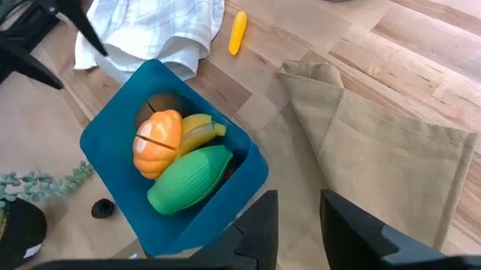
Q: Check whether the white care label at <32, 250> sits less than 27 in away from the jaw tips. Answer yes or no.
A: yes
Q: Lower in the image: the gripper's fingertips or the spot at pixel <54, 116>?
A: The gripper's fingertips are lower in the image.
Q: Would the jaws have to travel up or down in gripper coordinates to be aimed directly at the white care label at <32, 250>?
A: In the tool frame, the vertical direction toward the white care label at <32, 250> is down.
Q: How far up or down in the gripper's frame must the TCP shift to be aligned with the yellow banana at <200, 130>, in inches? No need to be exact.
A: The up/down offset of the yellow banana at <200, 130> from the tool axis, in the end effector's frame, is 1 in down.
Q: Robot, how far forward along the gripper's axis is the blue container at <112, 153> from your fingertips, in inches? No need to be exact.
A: Close to 8 in.
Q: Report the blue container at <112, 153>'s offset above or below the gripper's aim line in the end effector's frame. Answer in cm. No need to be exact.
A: The gripper's vertical error to the blue container at <112, 153>, expressed in its own frame, is 6 cm down.
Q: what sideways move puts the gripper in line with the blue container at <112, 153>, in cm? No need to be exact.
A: Roughly 20 cm to the left for the blue container at <112, 153>.
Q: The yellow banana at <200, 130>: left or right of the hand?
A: The yellow banana at <200, 130>? left.
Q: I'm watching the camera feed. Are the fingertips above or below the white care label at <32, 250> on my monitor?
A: The fingertips appear above the white care label at <32, 250> in the photo.
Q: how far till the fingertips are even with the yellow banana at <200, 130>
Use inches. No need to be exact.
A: 7 in or so.
